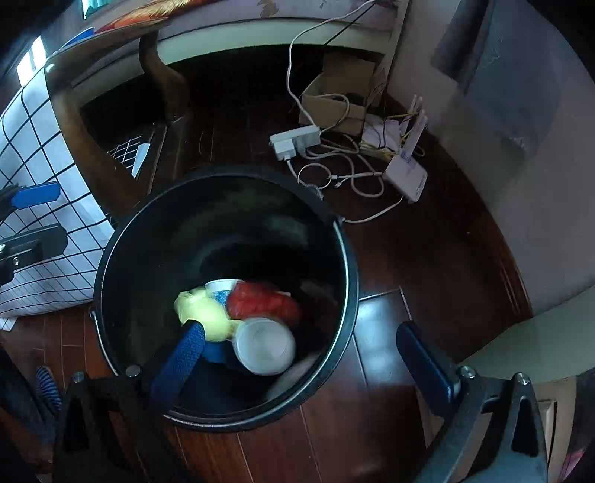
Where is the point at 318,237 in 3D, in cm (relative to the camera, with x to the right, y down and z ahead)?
(1.8, -1.7, 21.0)

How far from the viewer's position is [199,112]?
638 mm

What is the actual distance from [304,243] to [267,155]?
426 millimetres

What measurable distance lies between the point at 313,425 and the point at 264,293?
0.253 metres

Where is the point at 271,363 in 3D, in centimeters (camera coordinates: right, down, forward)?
(-3.1, 11.8, 23.2)

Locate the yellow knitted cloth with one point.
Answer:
(203, 314)

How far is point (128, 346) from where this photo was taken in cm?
16.8

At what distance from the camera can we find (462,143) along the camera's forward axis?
1.538 ft

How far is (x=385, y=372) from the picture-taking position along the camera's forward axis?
1.167 feet

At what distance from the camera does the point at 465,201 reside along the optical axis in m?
0.504

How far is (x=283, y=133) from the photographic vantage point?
54.0cm

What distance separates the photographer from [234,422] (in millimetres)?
112

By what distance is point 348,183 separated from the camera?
53.2cm

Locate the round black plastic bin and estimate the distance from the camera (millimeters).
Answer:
(346, 260), 170 millimeters

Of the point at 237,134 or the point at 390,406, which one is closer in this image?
the point at 390,406

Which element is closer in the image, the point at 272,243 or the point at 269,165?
the point at 272,243

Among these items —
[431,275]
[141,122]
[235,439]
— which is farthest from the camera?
[141,122]

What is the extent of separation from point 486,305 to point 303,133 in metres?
0.636

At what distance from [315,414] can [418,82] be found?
0.947 metres
